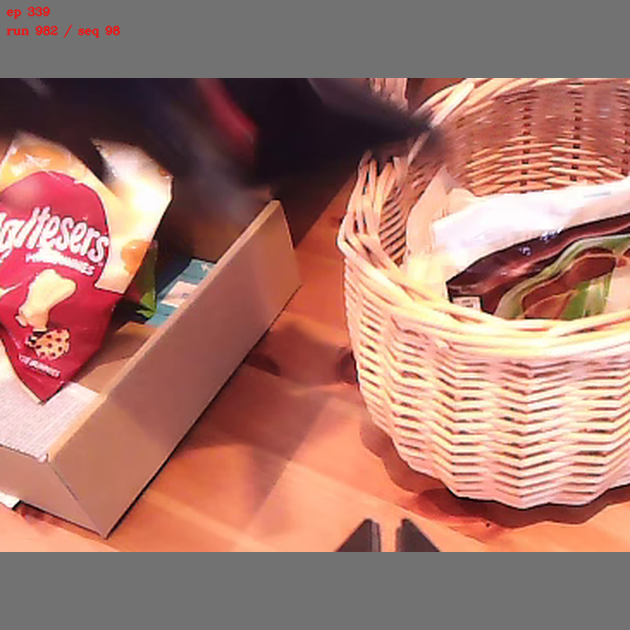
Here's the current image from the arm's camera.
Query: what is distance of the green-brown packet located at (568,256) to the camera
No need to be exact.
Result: 33 cm
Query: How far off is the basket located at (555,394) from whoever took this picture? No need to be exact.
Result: 29 cm
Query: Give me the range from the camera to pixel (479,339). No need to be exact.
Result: 28 cm
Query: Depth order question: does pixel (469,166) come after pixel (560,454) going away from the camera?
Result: yes
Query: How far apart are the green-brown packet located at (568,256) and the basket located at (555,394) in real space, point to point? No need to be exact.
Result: 7 cm
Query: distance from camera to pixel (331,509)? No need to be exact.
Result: 38 cm
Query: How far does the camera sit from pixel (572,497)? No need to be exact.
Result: 34 cm
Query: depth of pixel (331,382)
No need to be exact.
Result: 44 cm
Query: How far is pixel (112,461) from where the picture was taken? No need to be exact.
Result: 38 cm
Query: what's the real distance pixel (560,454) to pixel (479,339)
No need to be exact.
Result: 7 cm
